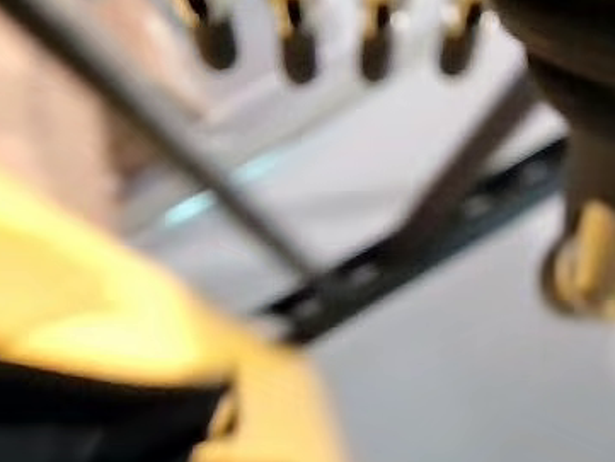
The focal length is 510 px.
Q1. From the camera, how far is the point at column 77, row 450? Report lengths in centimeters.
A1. 15.0 cm.

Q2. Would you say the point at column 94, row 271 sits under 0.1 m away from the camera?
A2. No.

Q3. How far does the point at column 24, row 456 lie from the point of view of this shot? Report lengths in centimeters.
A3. 13.7 cm.

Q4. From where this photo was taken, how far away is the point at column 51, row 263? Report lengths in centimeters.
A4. 16.1 cm.

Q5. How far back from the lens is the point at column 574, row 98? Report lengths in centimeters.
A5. 6.3 cm.

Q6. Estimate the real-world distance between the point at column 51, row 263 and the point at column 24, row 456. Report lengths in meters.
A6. 0.053 m.

